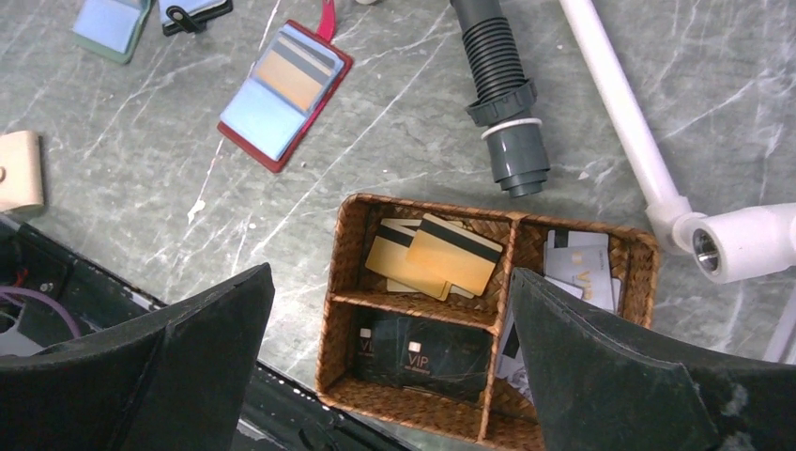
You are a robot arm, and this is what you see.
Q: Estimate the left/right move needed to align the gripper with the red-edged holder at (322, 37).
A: left 93 mm
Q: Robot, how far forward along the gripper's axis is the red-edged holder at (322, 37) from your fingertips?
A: around 390 mm
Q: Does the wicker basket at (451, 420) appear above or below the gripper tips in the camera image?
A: below
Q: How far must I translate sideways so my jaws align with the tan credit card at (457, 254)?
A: right 58 mm
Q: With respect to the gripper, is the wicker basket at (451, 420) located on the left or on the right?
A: right
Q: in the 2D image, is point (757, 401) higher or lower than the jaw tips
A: lower
